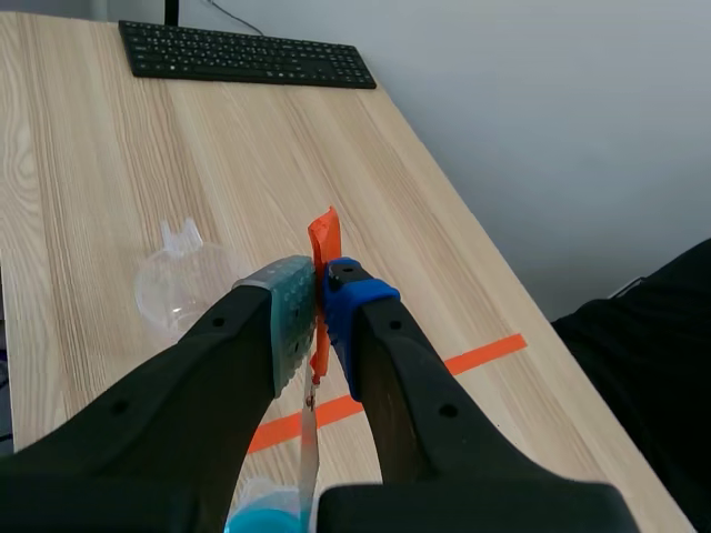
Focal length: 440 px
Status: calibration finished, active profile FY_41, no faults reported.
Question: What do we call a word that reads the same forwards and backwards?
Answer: A palindrome

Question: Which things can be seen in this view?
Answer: A gripper, an orange object, a keyboard, a clear plastic item, a strip of orange tape and a wood-grain table are in view.

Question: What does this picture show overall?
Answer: A two-fingered gripper holds an orange object over a light wood-grain table with a black keyboard at the far end.

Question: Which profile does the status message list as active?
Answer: FY_41

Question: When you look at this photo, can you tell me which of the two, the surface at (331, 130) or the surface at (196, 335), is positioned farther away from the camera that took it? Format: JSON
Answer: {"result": "surface at (331, 130)"}

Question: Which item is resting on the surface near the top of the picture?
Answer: A black keyboard

